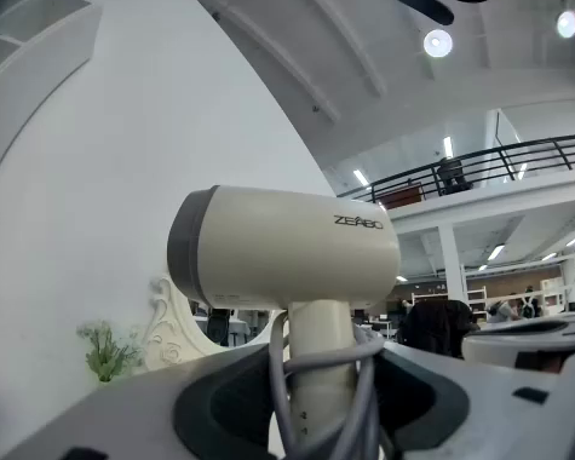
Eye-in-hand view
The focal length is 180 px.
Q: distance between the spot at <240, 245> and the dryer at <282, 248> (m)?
0.021

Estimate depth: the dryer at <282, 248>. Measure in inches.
3.6

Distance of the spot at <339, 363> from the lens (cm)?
7.3

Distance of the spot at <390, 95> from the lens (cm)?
345.7

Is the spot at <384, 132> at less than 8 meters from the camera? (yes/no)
yes

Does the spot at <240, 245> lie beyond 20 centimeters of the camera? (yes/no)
no

